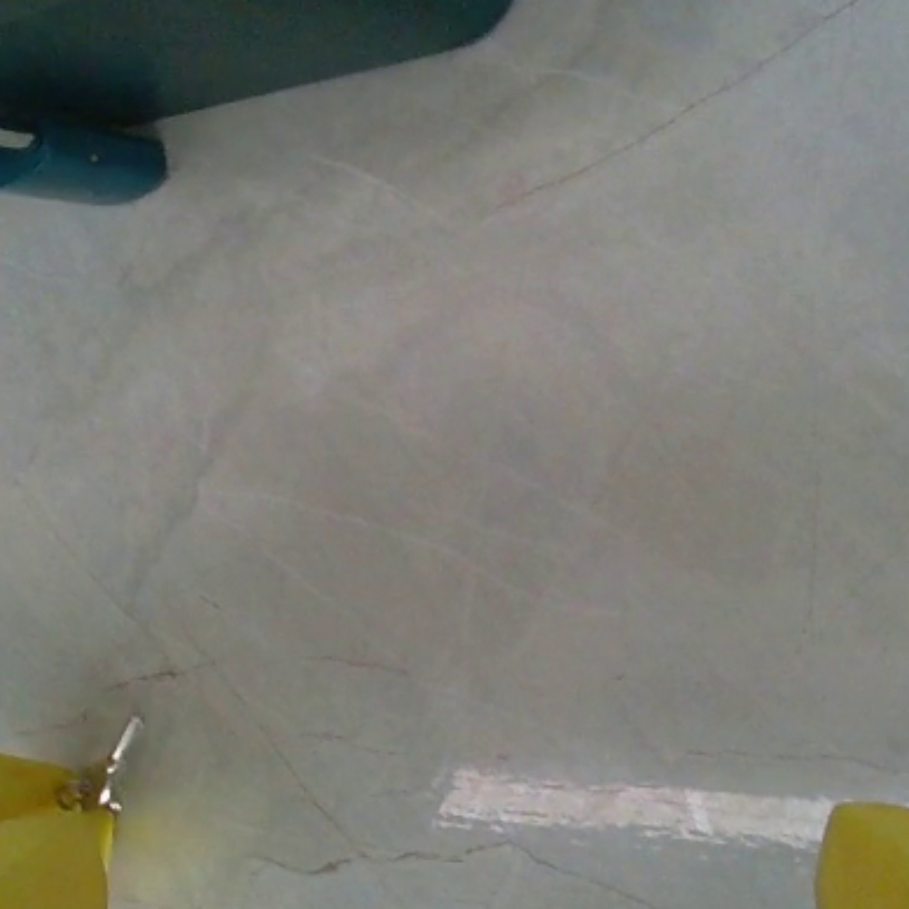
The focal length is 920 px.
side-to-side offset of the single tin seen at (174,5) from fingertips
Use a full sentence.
Measured sideways from the fingers, the position of the single tin seen at (174,5) is 1.2 in left.

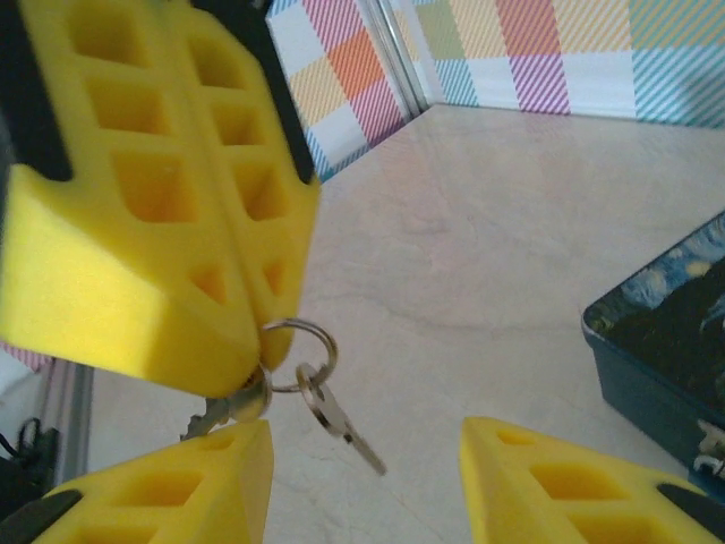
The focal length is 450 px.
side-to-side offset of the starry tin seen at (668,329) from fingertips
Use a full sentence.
Measured sideways from the fingers, the position of the starry tin seen at (668,329) is 6.1 in right.

